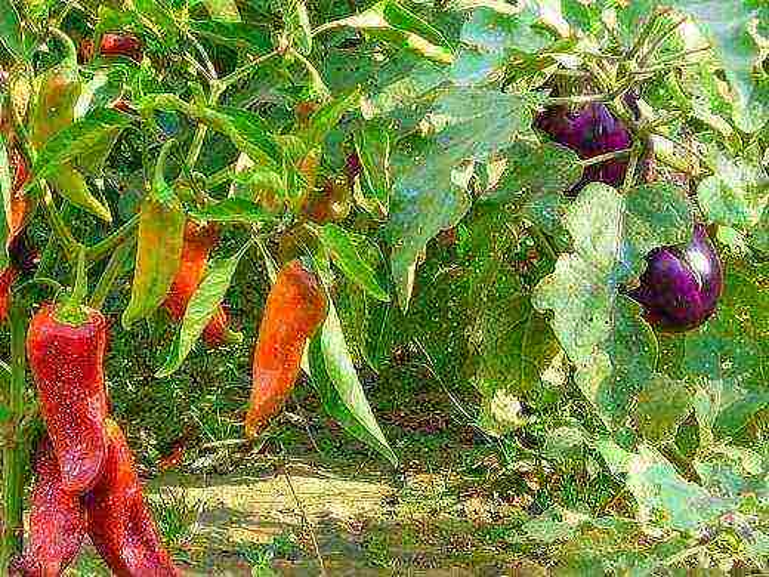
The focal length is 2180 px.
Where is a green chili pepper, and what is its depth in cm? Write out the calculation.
Position in the image: (156, 247)
Edge pixels: (144, 317), (172, 141)
Span in pixels = √((172 − 144)² + (317 − 141)²) = 178 px
Real span ≈ 10.7 cm
Distance = focal length × real span / span in pixels = 2180 × 10.7 / 178 = 131.0 cm
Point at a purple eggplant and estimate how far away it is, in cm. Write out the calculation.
Position in the image: (681, 284)
Edge pixels: (657, 326), (707, 235)
Span in pixels = √((707 − 657)² + (326 − 235)²) = 104 px
Real span ≈ 6.6 cm
Distance = focal length × real span / span in pixels = 2180 × 6.6 / 104 = 138.3 cm
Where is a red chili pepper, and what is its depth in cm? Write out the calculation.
Position in the image: (71, 391)
Edge pixels: (52, 305), (83, 491)
Span in pixels = √((83 − 52)² + (491 − 305)²) = 189 px
Real span ≈ 12.6 cm
Distance = focal length × real span / span in pixels = 2180 × 12.6 / 189 = 145.3 cm
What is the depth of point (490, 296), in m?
1.577
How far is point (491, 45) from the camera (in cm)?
122.5
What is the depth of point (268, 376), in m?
1.405
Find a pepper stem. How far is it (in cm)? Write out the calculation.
Position in the image: (76, 296)
Edge pixels: (70, 323), (85, 247)
Span in pixels = √((85 − 70)² + (323 − 247)²) = 77 px
Real span ≈ 5.0 cm
Distance = focal length × real span / span in pixels = 2180 × 5.0 / 77 = 141.6 cm
